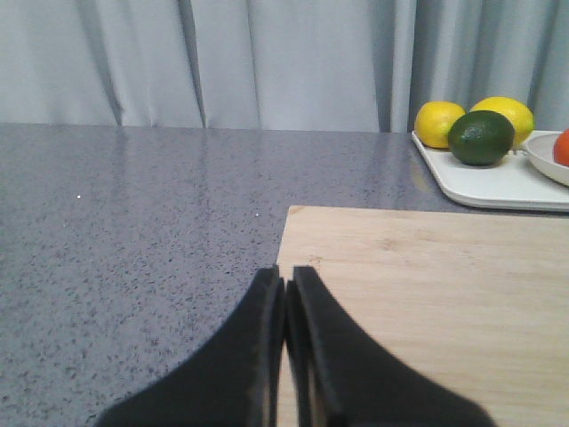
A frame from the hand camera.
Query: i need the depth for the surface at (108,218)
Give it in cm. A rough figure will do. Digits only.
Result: 40
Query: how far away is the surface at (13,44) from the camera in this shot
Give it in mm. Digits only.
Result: 651
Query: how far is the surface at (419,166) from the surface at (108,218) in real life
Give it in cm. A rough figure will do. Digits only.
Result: 35
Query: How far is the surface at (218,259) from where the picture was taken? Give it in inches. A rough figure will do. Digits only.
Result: 13
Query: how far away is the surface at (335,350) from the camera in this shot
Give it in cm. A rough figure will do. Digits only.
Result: 8
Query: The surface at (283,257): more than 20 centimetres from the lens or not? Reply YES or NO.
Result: YES
